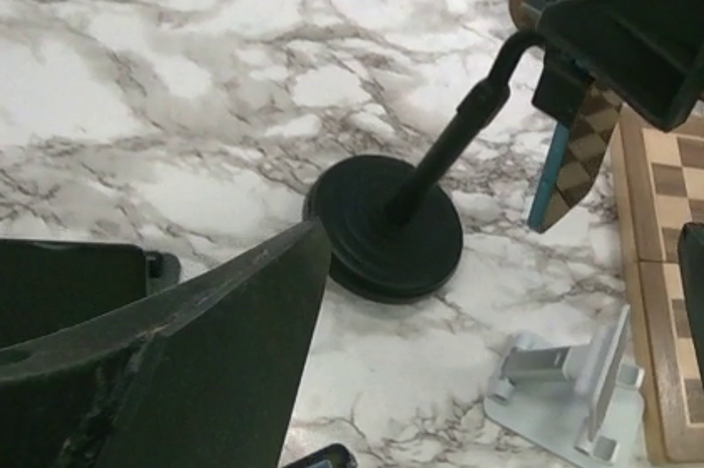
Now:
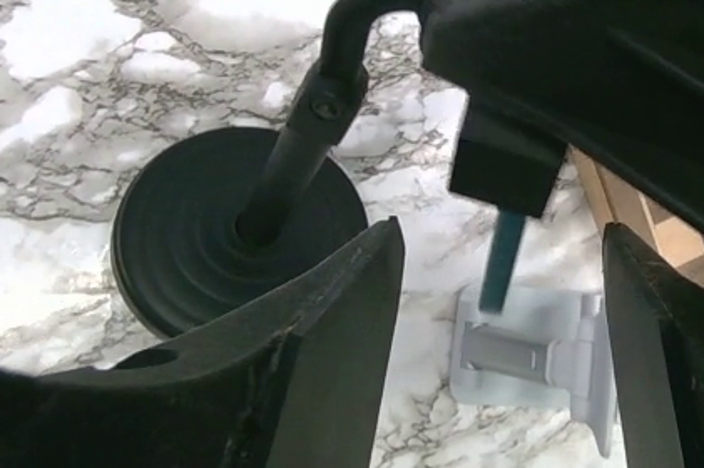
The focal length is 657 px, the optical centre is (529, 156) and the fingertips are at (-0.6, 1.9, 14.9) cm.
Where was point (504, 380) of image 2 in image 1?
[529, 410]
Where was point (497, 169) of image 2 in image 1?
[558, 90]
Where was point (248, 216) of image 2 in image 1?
[393, 204]
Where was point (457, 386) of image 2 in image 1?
[489, 402]
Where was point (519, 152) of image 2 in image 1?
[566, 79]
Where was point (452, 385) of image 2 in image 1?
[486, 402]
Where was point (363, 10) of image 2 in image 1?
[518, 43]
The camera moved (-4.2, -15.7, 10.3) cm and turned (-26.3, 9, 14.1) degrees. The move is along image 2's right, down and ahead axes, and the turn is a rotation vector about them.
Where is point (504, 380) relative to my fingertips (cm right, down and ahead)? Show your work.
Match in image 1: (529, 410)
Lens distortion: small
Without the rotation = (529, 410) rotated by (26.3, -9, -14.1) degrees = (450, 105)
Disparity in y = 105 - 380 = -275 px
Pixels from centre = 105 - 156 = -51 px
Depth = (focal length * move down - pixels from centre * move ahead) / disparity = (657 * (-15.7) - (-51) * 10.3) / (-275) = (-10314.9 - (-525.3)) / (-275) = -9789.6 / (-275) = 35.6 cm
Right of the camera = (x - centre x) * depth / focal length = (504 - 529) * 35.6 / 657 = -1.4 cm
Down from the camera = (y - centre y) * depth / focal length = (380 - 156) * 35.6 / 657 = 12.1 cm
From the fingertips = (right, down, depth) - fingertips = (-1.4, 12.1, 35.6) - (-0.6, 1.9, 14.9) = (-0.8, 10.2, 20.7) cm
Is that point where the fingertips would close? no
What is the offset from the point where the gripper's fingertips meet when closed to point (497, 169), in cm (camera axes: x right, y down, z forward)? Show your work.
Match in image 1: (558, 90)
Lens distortion: small
Without the rotation = (558, 90) rotated by (26.3, -9, -14.1) degrees = (387, -247)
Disparity in y = -247 - 169 = -416 px
Pixels from centre = -247 - 156 = -403 px
Depth = (focal length * move down - pixels from centre * move ahead) / disparity = (657 * (-15.7) - (-403) * 10.3) / (-416) = (-10314.9 - (-4150.9)) / (-416) = -6164 / (-416) = 14.8 cm
Right of the camera = (x - centre x) * depth / focal length = (497 - 529) * 14.8 / 657 = -0.7 cm
Down from the camera = (y - centre y) * depth / focal length = (169 - 156) * 14.8 / 657 = 0.3 cm
From the fingertips = (right, down, depth) - fingertips = (-0.7, 0.3, 14.8) - (-0.6, 1.9, 14.9) = (-0.1, -1.6, -0.1) cm
Is that point where the fingertips would close? maybe
